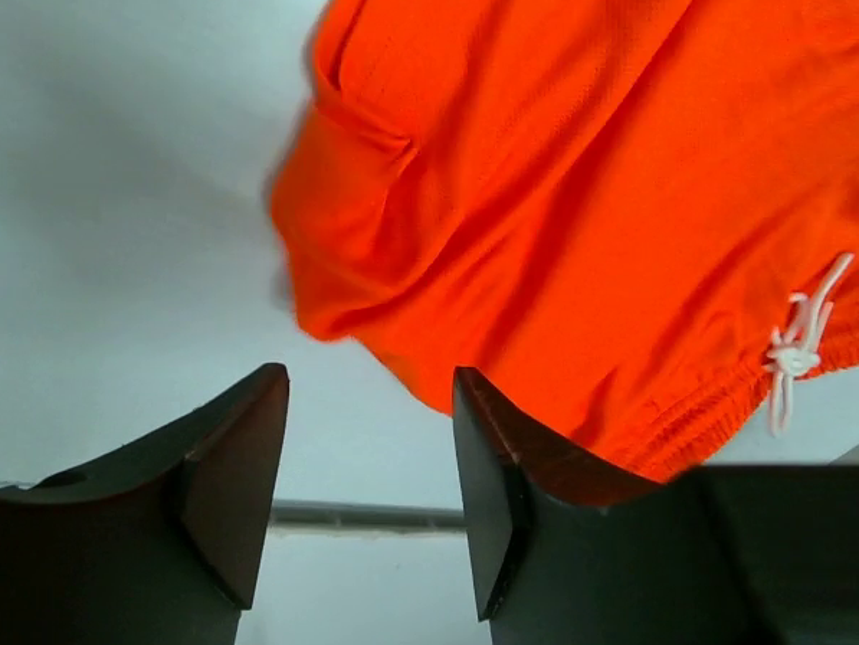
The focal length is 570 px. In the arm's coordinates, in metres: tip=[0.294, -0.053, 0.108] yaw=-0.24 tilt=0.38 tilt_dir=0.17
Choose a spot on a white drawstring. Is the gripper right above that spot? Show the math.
White drawstring: pixel (793, 353)
Going straight down, the gripper lands at: (296, 213)
Error right in the picture ≈ 0.323 m
Error up in the picture ≈ -0.169 m
Picture right, in the arm's axes = (cos(yaw), sin(yaw)) = (cos(-0.24), sin(-0.24)) = (0.971, -0.238)
Picture up, in the arm's axes = (-sin(yaw), cos(yaw)) = (0.238, 0.971)
Move = error right × picture right + error up × picture up = 0.323 × (0.971, -0.238) + (-0.169) × (0.238, 0.971) = (0.273, -0.241) m
Target = tip + move = (0.294, -0.053) + (0.273, -0.241) = (0.567, -0.294) m
Distance to move = √(0.273² + (-0.241)²) = 0.364 m
Lined up (within 0.02 m)? 0.364 ≥ 0.02, so no
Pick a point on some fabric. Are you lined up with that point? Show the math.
Fabric: pixel (566, 180)
Going straight down, the gripper lands at: (296, 213)
Error right in the picture ≈ 0.116 m
Error up in the picture ≈ -0.007 m, after correcting for the viewing angle (in raw pixels, the point is above the landing spot)
Picture right, in the arm's axes = (cos(yaw), sin(yaw)) = (cos(-0.24), sin(-0.24)) = (0.971, -0.238)
Picture up, in the arm's axes = (-sin(yaw), cos(yaw)) = (0.238, 0.971)
Move = error right × picture right + error up × picture up = 0.116 × (0.971, -0.238) + (-0.007) × (0.238, 0.971) = (0.111, -0.034) m
Target = tip + move = (0.294, -0.053) + (0.111, -0.034) = (0.405, -0.087) m
Distance to move = √(0.111² + (-0.034)²) = 0.116 m
Lined up (within 0.02 m)? 0.116 ≥ 0.02, so no
